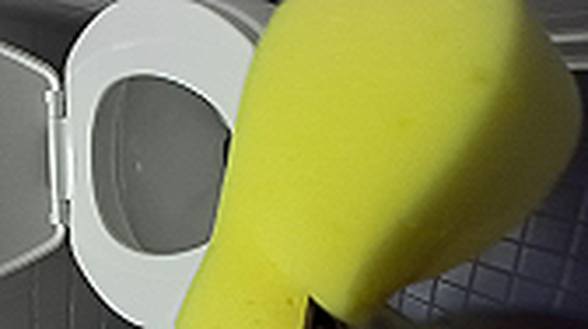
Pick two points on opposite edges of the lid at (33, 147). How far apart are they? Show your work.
Actual span ≈ 30.3 cm
Edges: (33, 57), (33, 260)
Span in the image = 260 - 57 = 203 px
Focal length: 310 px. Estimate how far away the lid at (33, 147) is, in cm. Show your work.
Depth = focal length * actual span / span in the image = 310 * 30.3 / 203 = 46.3 cm
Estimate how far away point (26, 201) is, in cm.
45.7
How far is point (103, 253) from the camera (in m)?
0.415
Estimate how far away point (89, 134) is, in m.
0.437
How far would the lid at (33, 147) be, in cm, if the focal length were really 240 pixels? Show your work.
Depth = focal length * actual span / span in the image = 240 * 30.3 / 203 = 35.8 cm
